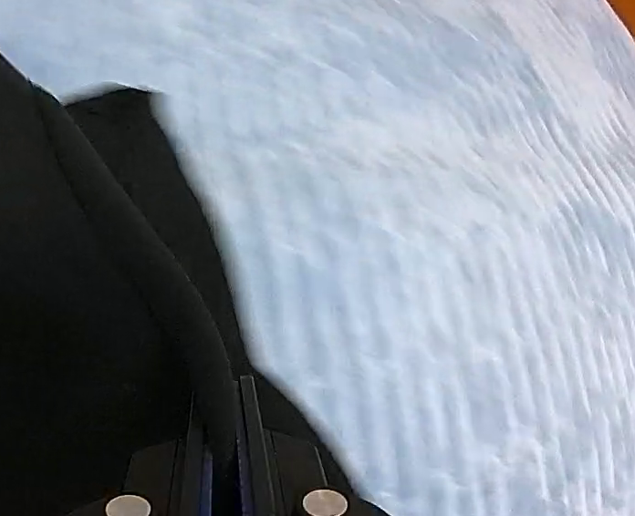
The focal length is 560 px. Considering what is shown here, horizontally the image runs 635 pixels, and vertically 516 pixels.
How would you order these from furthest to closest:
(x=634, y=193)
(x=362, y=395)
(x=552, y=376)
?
(x=634, y=193) → (x=552, y=376) → (x=362, y=395)

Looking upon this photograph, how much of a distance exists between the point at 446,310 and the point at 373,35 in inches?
8.57

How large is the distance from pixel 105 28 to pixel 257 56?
0.319 ft

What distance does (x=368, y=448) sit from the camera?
256mm

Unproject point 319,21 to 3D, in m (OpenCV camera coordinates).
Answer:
(0.007, -0.170, 0.380)

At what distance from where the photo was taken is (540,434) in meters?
0.304

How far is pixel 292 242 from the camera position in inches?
11.05

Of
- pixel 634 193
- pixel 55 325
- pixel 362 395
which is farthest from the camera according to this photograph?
pixel 634 193

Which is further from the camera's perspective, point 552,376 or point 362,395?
point 552,376

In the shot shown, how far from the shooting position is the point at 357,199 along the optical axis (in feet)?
1.023

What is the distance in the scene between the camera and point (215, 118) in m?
0.306

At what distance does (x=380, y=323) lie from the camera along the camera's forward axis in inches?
11.20

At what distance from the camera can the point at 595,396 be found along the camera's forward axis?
333mm

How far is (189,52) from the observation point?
31.7 centimetres

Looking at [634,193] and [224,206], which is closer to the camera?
[224,206]

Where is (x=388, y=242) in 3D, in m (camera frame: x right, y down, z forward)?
(0.039, -0.009, 0.307)

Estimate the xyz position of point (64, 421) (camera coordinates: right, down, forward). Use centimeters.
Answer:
(-8.6, 5.8, 17.5)

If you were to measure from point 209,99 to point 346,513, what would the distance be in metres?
0.274

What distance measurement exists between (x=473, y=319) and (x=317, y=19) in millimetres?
233

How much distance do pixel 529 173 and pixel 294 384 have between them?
25.2cm

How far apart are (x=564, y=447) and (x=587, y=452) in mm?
23

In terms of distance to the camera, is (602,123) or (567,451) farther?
(602,123)

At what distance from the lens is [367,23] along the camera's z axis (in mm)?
402
